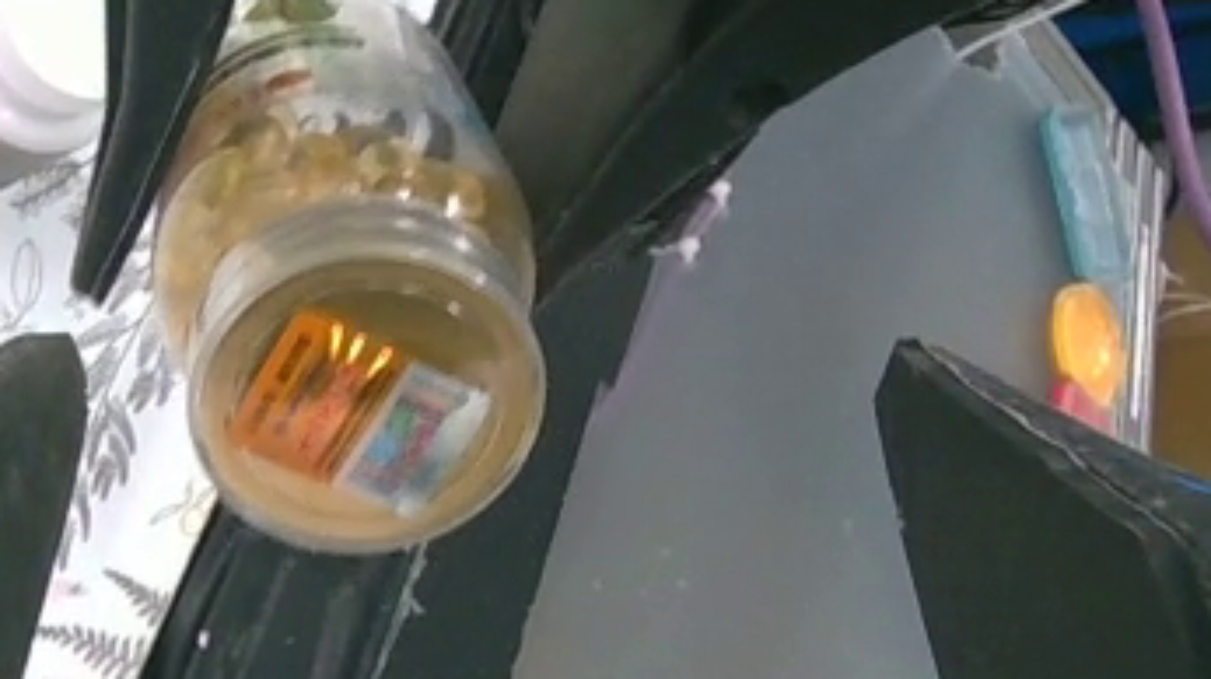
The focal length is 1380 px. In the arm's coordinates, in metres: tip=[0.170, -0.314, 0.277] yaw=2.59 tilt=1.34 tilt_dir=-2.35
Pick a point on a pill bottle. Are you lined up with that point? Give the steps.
Pill bottle: at (348, 264)
Where the gripper would land, going straight down: (463, 375)
Error right in the image ≈ -0.016 m
Error up in the image ≈ 0.010 m
Image right, in the arm's axes = (cos(yaw), sin(yaw)) = (cos(2.59), sin(2.59)) = (-0.852, 0.524)
Image up, in the arm's axes = (-sin(yaw), cos(yaw)) = (-0.524, -0.852)
Move = error right × image right + error up × image up = -0.016 × (-0.852, 0.524) + 0.010 × (-0.524, -0.852) = (0.008, -0.017) m
Target = tip + move = (0.170, -0.314) + (0.008, -0.017) = (0.178, -0.331) m
Length of the move = √(0.008² + (-0.017)²) = 0.019 m
Lined up (within 0.02 m)? 0.019 < 0.02, so yes
